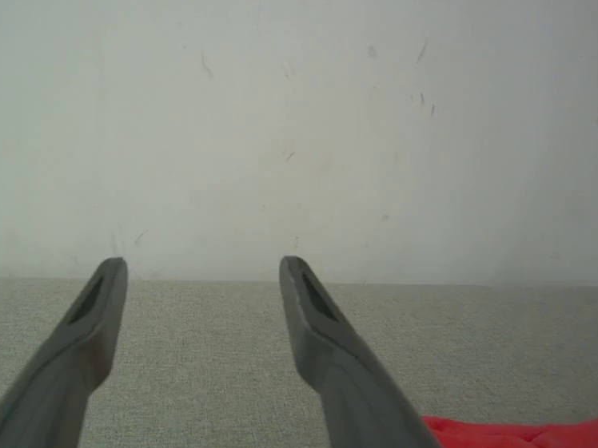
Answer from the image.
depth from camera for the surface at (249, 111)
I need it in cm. 48.4 centimeters
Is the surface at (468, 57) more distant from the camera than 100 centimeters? no
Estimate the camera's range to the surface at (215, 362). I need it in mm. 295 millimeters
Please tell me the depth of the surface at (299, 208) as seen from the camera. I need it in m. 0.559 meters
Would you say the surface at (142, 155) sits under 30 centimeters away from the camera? no
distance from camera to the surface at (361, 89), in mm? 508 millimeters
